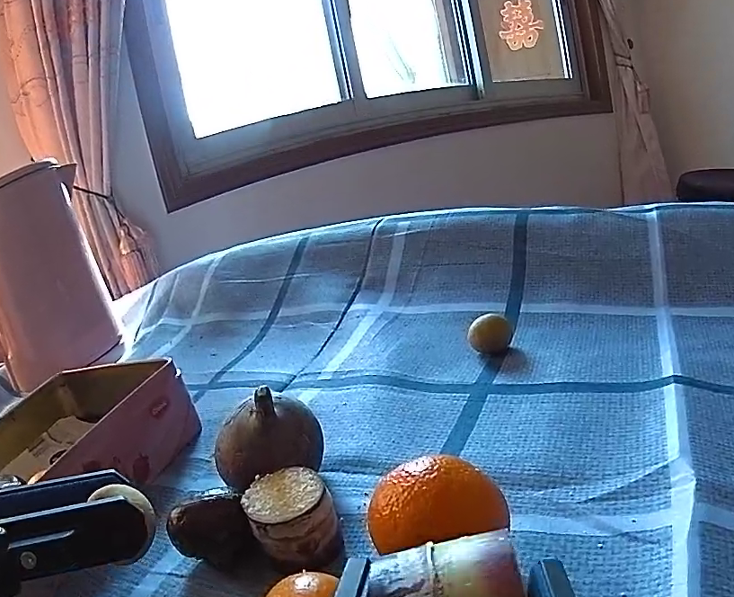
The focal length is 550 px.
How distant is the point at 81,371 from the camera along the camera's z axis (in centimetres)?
37.9

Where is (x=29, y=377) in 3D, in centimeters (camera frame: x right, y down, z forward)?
(-35.6, 5.8, 49.7)

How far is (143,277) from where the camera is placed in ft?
3.774

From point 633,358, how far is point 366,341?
179 mm

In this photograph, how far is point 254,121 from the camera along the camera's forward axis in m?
1.412

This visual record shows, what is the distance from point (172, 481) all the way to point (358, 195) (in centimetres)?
133.7

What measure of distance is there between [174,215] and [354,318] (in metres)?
0.988

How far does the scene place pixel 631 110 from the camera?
210.1 cm

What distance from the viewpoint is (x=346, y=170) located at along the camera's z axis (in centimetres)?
152.5

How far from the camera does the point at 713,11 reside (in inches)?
72.22

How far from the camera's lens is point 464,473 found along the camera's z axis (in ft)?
0.537

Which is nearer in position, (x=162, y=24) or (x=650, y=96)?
(x=162, y=24)

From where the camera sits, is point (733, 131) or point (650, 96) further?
point (650, 96)

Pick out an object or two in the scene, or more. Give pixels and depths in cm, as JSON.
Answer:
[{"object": "dark wrinkled fruit", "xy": [210, 528], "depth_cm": 19.6}, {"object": "big orange", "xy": [437, 503], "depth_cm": 15.6}]

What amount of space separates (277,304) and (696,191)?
1805mm

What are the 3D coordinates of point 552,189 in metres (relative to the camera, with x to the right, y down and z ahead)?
(0.692, -0.443, 2.022)

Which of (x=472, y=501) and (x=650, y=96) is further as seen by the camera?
(x=650, y=96)

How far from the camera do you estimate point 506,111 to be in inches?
72.53
